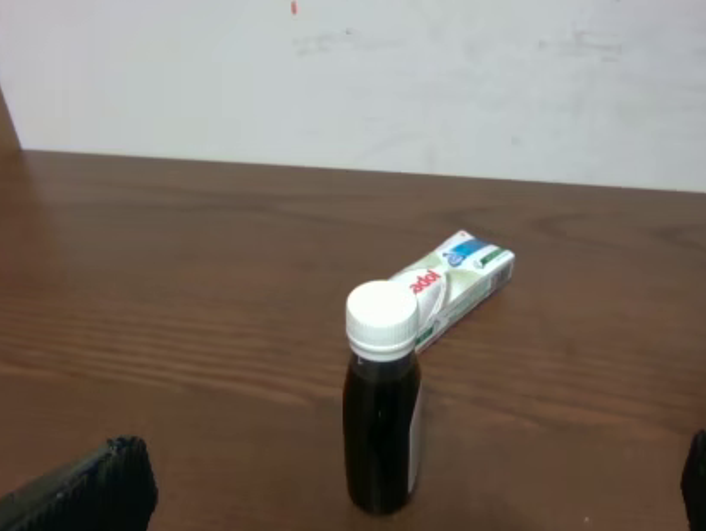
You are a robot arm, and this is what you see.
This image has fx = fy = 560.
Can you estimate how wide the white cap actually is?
0.029 meters

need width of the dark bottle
0.033 meters

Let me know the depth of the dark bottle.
0.233 meters

